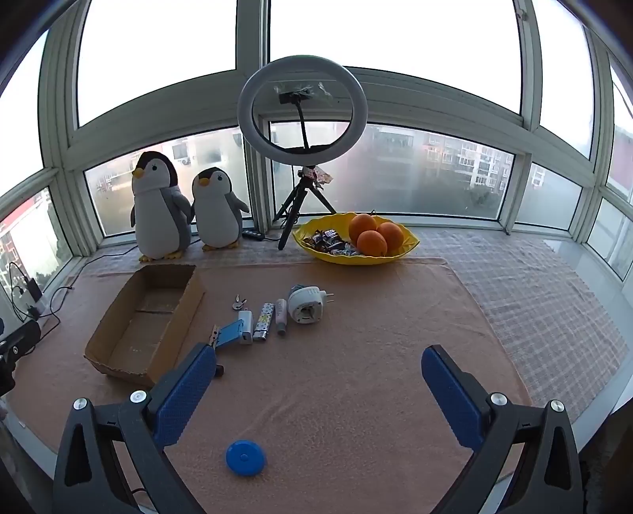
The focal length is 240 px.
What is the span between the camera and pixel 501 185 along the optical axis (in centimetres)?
69.5

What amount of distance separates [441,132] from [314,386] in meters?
0.720

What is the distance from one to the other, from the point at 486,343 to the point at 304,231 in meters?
0.490

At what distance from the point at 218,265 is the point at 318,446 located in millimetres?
469

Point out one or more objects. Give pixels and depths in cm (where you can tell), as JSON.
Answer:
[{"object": "patterned lighter", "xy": [264, 321], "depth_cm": 41.9}, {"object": "wooden clothespin", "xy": [214, 335], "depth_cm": 38.3}, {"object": "tripod", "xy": [302, 109], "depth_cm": 47.5}, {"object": "blue disc", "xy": [245, 458], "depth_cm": 23.1}, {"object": "empty cardboard box", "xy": [114, 366]}]

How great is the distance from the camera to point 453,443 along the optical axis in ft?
0.795

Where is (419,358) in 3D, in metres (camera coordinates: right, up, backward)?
(0.169, -0.140, -0.364)

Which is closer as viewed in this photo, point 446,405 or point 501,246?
point 446,405

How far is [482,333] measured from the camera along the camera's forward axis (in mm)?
394

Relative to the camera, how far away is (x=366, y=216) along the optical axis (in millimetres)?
607

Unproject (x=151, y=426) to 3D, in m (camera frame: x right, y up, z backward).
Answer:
(-0.054, -0.050, -0.054)

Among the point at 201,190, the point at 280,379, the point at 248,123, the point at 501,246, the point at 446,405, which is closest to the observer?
the point at 446,405

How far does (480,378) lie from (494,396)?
358 mm

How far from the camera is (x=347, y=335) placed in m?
0.410

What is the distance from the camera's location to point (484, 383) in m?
0.311

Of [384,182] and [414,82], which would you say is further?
[384,182]

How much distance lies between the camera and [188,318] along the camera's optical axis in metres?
0.411

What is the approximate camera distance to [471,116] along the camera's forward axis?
48.5 cm
